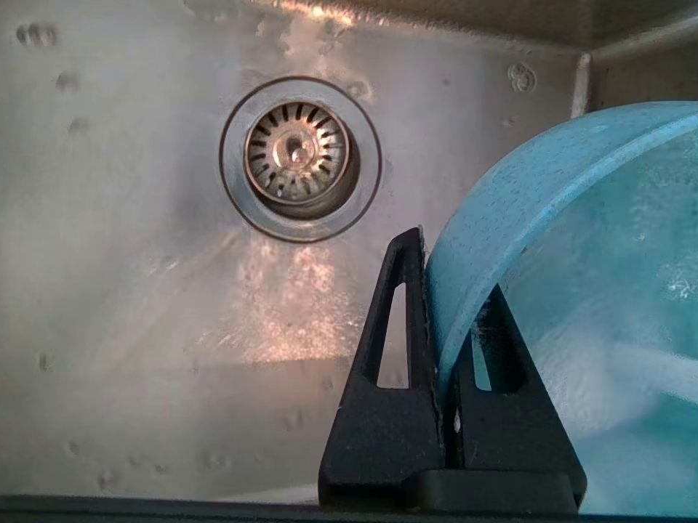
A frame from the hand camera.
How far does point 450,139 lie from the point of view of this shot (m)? 0.370 m
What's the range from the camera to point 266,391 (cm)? 36.1 cm
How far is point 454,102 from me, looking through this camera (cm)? 36.7 cm
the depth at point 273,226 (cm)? 34.2 cm
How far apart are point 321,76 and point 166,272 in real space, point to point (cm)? 17.2 cm
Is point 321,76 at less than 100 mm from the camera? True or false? False
